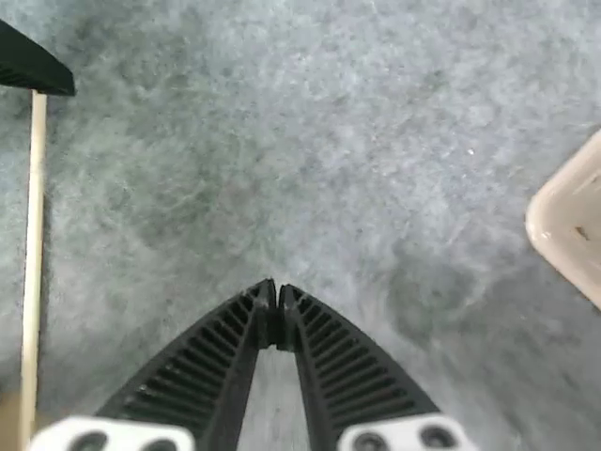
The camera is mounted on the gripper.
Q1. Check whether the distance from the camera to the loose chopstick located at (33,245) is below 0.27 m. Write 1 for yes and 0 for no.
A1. 1

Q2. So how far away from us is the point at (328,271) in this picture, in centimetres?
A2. It's roughly 19.6 cm from the lens.

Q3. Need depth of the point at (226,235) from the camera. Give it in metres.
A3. The camera is 0.202 m from the point at (226,235).

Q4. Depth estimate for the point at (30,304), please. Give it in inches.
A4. Roughly 8.2 in.

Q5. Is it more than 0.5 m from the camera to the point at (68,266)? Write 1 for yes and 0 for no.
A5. 0

